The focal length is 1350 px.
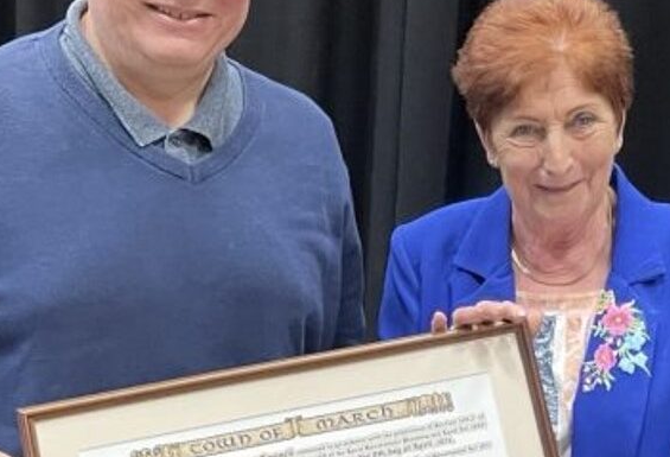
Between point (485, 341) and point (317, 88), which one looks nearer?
point (485, 341)

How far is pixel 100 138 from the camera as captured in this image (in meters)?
1.27

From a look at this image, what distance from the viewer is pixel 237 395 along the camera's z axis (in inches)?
48.4

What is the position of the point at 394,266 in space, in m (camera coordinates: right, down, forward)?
(0.07, 0.04, 1.60)

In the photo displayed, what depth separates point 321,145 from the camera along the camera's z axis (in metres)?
1.45

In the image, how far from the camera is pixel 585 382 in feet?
4.90

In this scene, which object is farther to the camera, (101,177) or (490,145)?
(490,145)

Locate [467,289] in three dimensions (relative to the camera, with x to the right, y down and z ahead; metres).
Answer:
(0.15, 0.07, 1.56)

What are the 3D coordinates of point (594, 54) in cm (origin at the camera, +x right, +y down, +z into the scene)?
(28, -19, 149)

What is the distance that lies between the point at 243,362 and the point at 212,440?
0.14 metres

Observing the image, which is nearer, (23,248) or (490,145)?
(23,248)

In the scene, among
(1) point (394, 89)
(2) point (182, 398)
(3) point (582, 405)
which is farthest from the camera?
(1) point (394, 89)

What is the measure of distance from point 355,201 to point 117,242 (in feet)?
3.02

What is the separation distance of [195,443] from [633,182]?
1.05 meters

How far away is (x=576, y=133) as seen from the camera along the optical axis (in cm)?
149

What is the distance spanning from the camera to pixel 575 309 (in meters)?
1.54

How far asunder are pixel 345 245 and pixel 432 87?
21.6 inches

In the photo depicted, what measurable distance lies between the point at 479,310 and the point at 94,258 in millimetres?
379

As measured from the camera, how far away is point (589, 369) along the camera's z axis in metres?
1.50

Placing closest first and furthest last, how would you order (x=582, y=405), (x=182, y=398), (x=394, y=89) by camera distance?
1. (x=182, y=398)
2. (x=582, y=405)
3. (x=394, y=89)

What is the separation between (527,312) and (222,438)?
0.37m

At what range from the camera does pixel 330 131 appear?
1.48m

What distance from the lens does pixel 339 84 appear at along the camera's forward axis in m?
2.10
